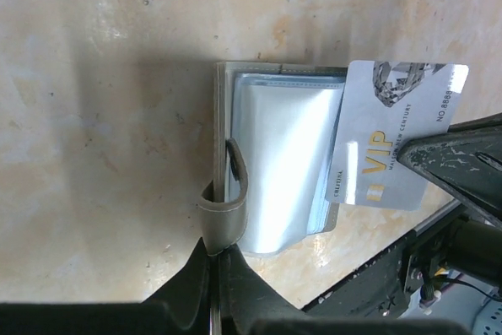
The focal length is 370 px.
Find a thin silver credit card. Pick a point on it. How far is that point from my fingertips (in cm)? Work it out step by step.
Where the fingertips would meet: pixel (217, 244), depth ≈ 14.9 cm
Thin silver credit card: pixel (402, 95), depth ≈ 17.9 cm
Ahead = object depth − fingertip depth = 17.9 − 14.9 = 3.0 cm
Right of the fingertips ≈ 9.1 cm
Down from the fingertips ≈ -6.9 cm
Straight-line distance = √(ahead² + right² + down²) = √(3.0² + 9.1² + (-6.9)²) = 11.8 cm
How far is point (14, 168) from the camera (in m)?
0.134
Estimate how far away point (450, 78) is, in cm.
17.1
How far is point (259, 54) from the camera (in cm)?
18.3
